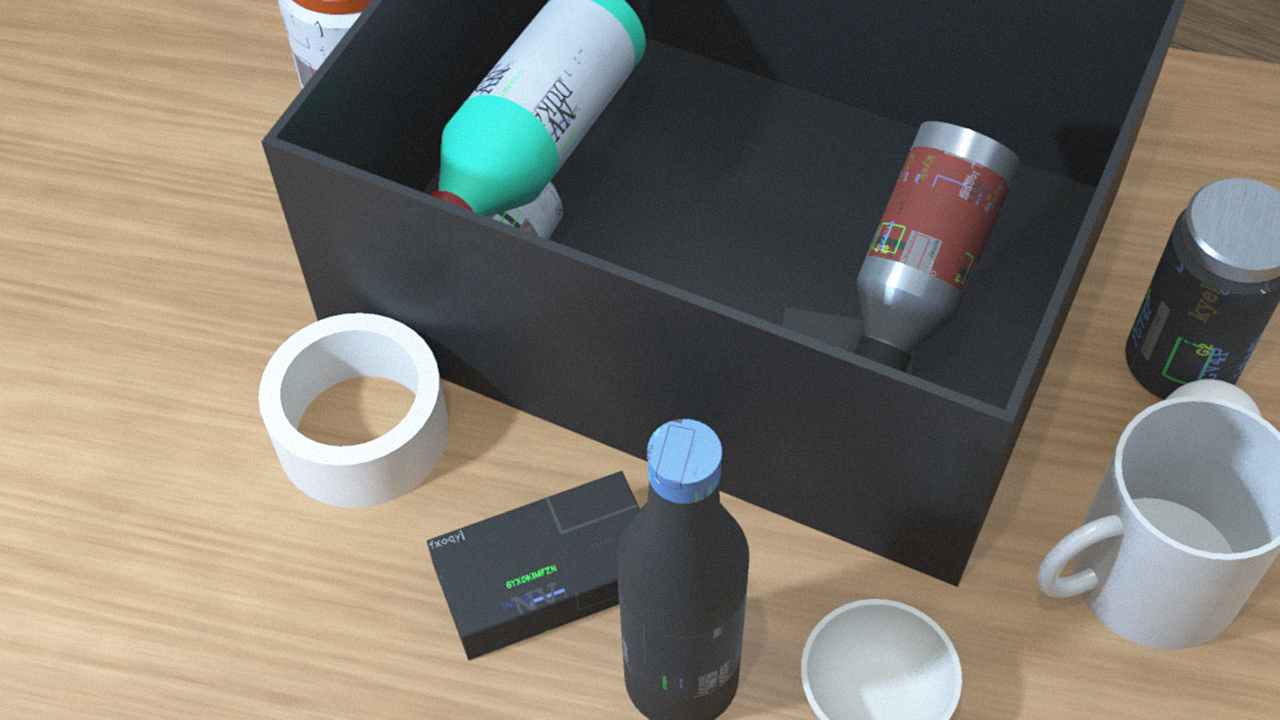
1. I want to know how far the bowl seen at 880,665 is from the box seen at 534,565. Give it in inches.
7.4 in
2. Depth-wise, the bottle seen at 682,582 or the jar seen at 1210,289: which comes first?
the bottle
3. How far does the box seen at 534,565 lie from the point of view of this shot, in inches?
33.9 in
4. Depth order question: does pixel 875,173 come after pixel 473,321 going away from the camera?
yes
